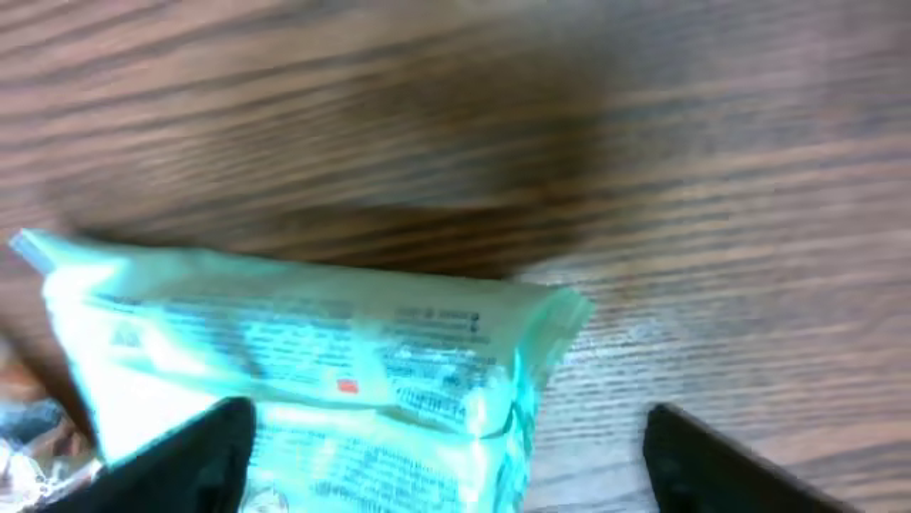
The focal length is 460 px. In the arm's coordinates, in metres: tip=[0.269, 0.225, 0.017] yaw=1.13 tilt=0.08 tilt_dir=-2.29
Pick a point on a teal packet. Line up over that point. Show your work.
Teal packet: at (313, 372)
Going straight down, the gripper lands at: (450, 424)
Offset right in the image ≈ -0.030 m
Offset up in the image ≈ 0.008 m
Image right, in the arm's axes = (cos(yaw), sin(yaw)) = (cos(1.13), sin(1.13)) = (0.427, 0.904)
Image up, in the arm's axes = (-sin(yaw), cos(yaw)) = (-0.904, 0.427)
Move = offset right · image right + offset up · image up = -0.030 · (0.427, 0.904) + 0.008 · (-0.904, 0.427) = (-0.020, -0.024) m
Goal = tip + move = (0.269, 0.225) + (-0.020, -0.024) = (0.249, 0.201) m
Distance to move = √((-0.020)² + (-0.024)²) = 0.031 m
Lined up before the move (within 0.02 m)? 0.031 ≥ 0.02, so no
